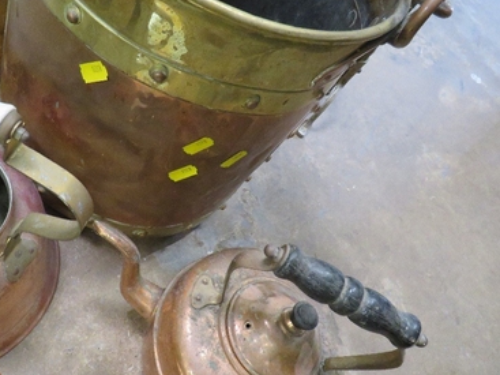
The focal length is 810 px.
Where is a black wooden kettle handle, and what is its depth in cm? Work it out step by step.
Position in the image: (346, 296)
Opposite edges: (264, 248), (425, 342)
Size in the image = √((425 - 264)² + (342 - 248)²) = 186 px
Real size ≈ 13.6 cm
Depth = focal length × real size / size in the image = 810 × 13.6 / 186 = 59.2 cm
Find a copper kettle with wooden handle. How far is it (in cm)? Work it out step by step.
Position in the image: (252, 336)
Opposite edges: (149, 330), (424, 344)
Size in the image = √((424 - 149)² + (344 - 330)²) = 275 px
Real size ≈ 22.4 cm
Depth = focal length × real size / size in the image = 810 × 22.4 / 275 = 66.0 cm
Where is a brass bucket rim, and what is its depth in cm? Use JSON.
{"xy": [252, 18], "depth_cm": 54.8}
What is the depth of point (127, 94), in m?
0.62
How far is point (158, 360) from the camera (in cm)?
71.2
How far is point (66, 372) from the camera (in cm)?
77.5
